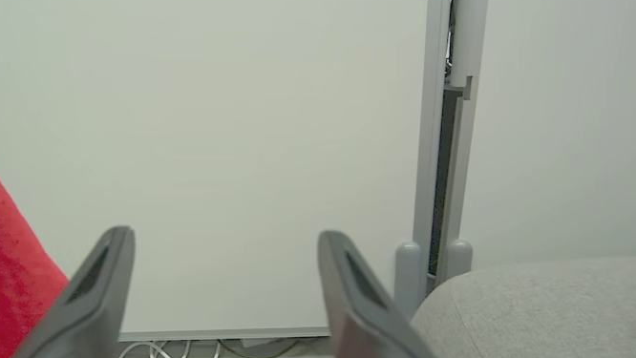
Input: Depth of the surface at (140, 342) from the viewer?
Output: It's 87.4 cm away.
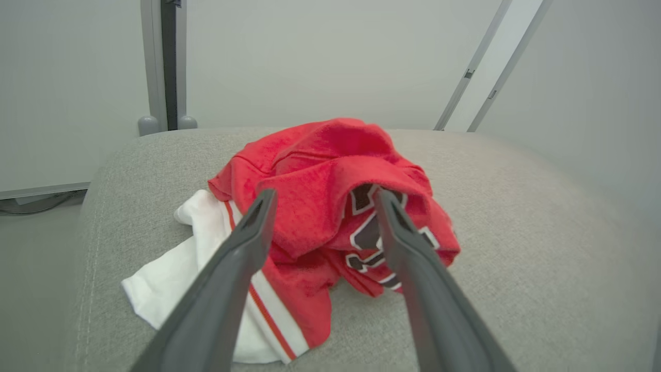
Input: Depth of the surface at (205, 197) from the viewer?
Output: It's 20.6 cm away.
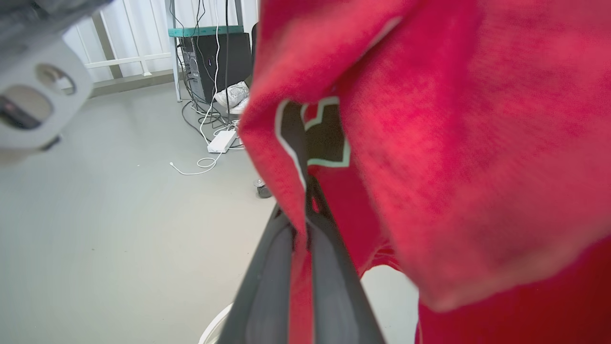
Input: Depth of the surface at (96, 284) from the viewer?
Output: It's 58.2 cm away.
